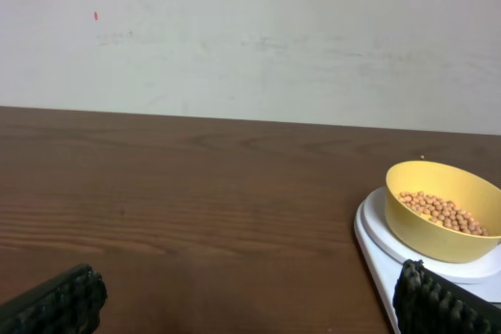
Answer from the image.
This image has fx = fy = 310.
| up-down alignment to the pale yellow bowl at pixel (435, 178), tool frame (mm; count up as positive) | -86 |
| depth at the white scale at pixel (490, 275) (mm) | 281 |
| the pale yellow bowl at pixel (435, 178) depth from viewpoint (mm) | 347 |
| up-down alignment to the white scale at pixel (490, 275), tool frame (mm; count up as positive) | -135 |
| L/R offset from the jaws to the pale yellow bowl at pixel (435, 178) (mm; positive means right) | +204 |
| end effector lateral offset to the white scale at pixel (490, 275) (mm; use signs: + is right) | +217 |
